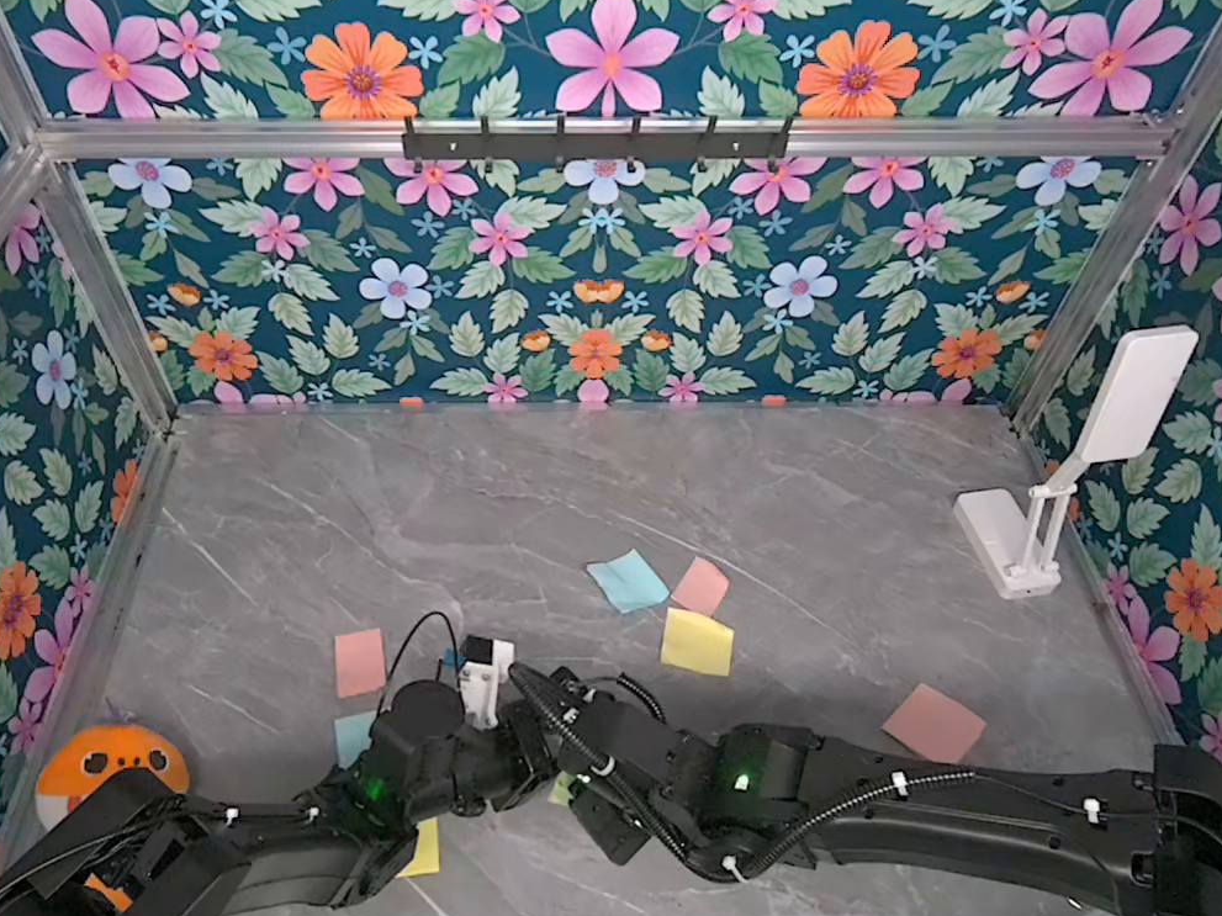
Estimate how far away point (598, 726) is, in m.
0.60
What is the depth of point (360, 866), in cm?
63.7
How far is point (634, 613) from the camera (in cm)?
102.3
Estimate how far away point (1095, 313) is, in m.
1.11
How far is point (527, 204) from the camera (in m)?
1.03
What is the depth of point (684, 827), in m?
0.57
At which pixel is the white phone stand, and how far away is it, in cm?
(1144, 366), 81.6 cm
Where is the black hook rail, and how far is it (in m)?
(487, 143), 0.936 m
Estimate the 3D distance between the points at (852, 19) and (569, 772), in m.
0.75
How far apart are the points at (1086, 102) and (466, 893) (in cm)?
101.6
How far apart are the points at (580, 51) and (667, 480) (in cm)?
51.0
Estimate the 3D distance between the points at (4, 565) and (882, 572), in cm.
96.5
